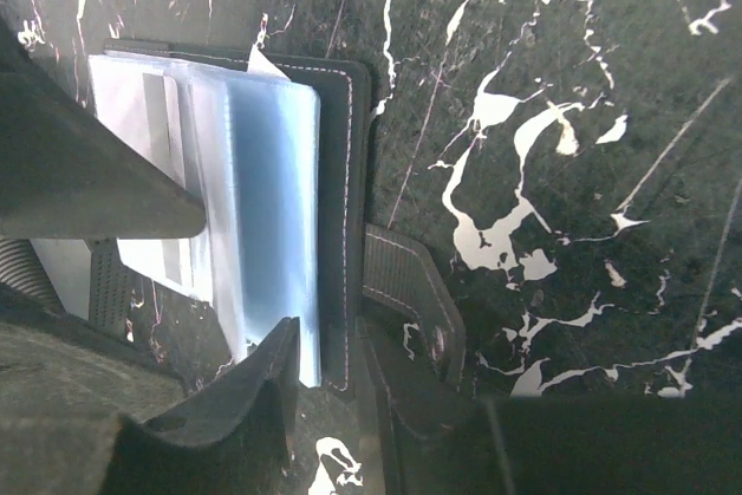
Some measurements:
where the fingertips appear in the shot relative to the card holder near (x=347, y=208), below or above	Below.
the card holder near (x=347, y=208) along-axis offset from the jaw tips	0.02 meters.
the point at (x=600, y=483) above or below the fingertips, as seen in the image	Below.
